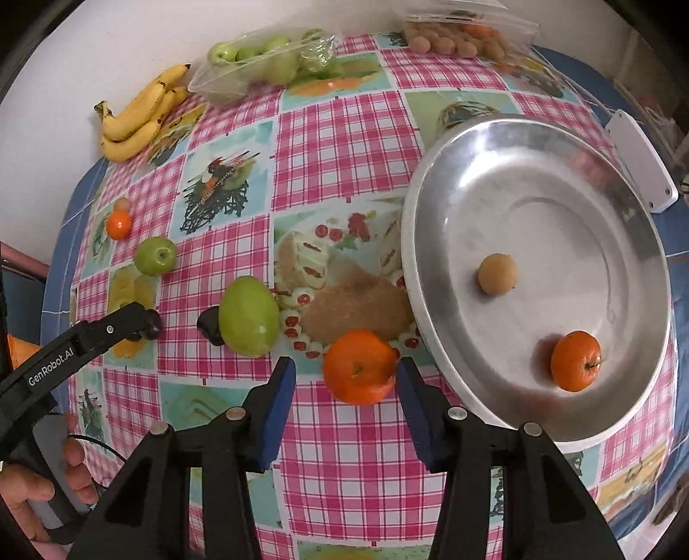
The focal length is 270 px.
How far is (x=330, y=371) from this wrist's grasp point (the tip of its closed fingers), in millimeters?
8

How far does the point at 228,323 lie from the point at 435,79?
0.950 feet

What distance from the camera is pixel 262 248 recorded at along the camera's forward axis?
0.19 metres

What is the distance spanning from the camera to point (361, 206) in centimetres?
17.6

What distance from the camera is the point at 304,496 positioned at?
0.459ft

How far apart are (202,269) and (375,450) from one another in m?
0.19

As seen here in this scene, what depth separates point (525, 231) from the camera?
5.83 inches

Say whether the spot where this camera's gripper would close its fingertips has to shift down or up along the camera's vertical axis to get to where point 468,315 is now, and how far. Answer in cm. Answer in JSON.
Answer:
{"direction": "up", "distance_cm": 2.5}

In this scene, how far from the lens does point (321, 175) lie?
0.19 metres

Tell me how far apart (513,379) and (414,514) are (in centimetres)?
10.7

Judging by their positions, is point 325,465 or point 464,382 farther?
point 325,465

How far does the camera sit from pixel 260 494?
14.5cm

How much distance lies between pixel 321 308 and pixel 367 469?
0.354ft

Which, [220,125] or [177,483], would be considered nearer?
[177,483]

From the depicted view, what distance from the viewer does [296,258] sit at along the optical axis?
17.9 cm

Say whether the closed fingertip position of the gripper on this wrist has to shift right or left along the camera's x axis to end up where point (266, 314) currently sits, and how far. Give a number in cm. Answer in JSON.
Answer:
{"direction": "left", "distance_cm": 4.5}

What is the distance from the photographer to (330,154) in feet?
0.63

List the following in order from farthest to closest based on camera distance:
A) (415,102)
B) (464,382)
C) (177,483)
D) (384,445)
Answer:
(415,102), (384,445), (464,382), (177,483)

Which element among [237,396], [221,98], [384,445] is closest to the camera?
[384,445]

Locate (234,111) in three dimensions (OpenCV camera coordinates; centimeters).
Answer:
(-13.0, -21.9, 23.8)

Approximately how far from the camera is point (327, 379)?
129mm

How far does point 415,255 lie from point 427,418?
0.08 meters

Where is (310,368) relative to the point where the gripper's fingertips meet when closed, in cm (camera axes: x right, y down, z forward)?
(-2.1, 0.9, 3.2)

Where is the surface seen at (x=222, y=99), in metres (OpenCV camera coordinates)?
(-0.145, -0.235, 0.228)

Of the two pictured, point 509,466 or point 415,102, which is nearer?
point 509,466

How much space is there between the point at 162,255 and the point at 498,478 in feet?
0.98

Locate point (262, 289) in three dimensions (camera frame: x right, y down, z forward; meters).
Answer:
(-0.049, -0.004, 0.155)
